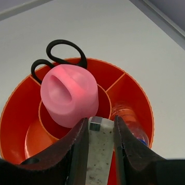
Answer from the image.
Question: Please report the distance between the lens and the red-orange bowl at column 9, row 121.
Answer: Seen from the camera, the red-orange bowl at column 9, row 121 lies at a depth of 21.1 cm.

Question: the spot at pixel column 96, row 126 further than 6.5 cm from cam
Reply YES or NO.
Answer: YES

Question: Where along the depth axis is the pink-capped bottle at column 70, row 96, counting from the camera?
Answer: The pink-capped bottle at column 70, row 96 appears at a camera distance of 14.0 cm.

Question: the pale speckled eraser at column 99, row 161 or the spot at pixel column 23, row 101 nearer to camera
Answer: Of the two, the pale speckled eraser at column 99, row 161 and the spot at pixel column 23, row 101, the one nearest the camera is the pale speckled eraser at column 99, row 161.

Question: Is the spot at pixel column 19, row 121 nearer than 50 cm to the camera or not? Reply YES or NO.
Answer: YES

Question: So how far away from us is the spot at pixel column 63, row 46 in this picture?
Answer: In this image, the depth of the spot at pixel column 63, row 46 is roughly 36.9 cm.

